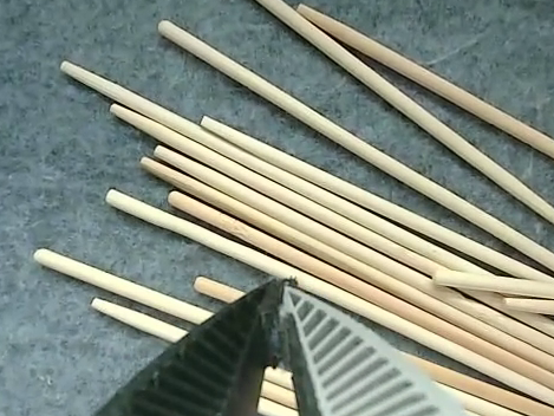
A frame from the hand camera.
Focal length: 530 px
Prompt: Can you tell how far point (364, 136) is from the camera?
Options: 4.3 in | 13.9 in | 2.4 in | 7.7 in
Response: 7.7 in

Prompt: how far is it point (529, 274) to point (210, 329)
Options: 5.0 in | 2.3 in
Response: 5.0 in

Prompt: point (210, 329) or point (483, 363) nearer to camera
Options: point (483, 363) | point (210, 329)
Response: point (210, 329)

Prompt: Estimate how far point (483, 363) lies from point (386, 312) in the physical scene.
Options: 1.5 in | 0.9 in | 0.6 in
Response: 1.5 in

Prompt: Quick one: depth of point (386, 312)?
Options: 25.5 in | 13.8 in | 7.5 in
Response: 7.5 in

